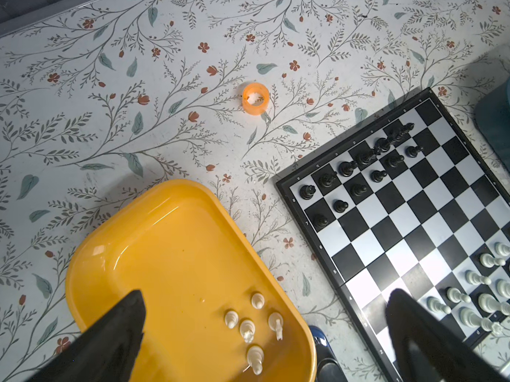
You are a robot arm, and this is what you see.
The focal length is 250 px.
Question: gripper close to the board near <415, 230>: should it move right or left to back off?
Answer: Left

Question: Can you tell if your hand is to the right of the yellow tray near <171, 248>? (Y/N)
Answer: Y

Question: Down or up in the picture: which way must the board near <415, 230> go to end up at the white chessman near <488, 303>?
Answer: Down

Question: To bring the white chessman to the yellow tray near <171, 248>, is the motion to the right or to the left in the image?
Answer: Left

